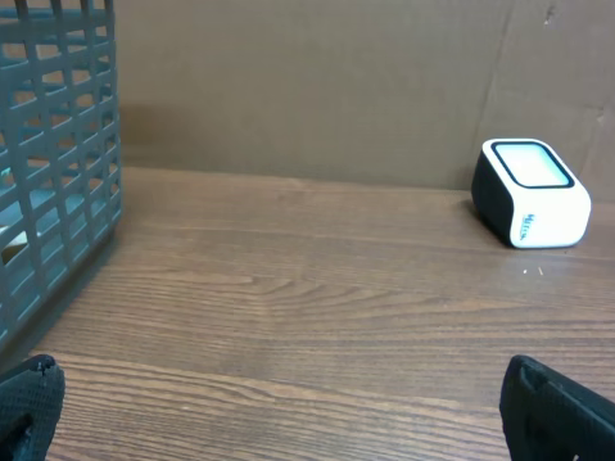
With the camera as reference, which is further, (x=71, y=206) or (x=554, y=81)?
(x=554, y=81)

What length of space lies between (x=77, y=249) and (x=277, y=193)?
0.289 m

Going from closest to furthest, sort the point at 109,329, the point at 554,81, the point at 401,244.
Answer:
the point at 109,329 → the point at 401,244 → the point at 554,81

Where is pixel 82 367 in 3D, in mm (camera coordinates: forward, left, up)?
(298, 168, -103)

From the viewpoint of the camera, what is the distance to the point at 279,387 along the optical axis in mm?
297

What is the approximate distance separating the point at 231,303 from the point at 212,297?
2.0 cm

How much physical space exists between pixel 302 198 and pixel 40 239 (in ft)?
1.121

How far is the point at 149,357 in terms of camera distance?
31.2cm

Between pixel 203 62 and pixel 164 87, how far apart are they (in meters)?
0.073

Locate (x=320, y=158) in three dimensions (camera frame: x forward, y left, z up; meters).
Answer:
(0.628, -0.018, 0.107)

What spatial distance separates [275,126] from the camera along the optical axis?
612 mm

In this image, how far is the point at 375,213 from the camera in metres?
0.540

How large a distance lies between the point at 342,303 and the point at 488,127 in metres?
0.354

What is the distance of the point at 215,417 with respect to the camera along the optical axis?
27.2 centimetres

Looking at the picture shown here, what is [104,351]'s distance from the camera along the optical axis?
0.313 m

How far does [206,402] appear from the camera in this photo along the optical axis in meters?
0.282

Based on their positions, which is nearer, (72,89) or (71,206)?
(72,89)

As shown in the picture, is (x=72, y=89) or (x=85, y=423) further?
(x=72, y=89)

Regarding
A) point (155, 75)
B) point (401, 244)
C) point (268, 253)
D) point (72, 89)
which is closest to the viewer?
point (72, 89)

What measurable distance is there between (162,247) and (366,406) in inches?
10.72

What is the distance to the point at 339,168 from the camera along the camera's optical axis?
63.2 cm

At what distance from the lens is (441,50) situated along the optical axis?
538 millimetres

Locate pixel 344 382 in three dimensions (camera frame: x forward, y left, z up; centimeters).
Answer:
(30.6, -2.7, -11.0)
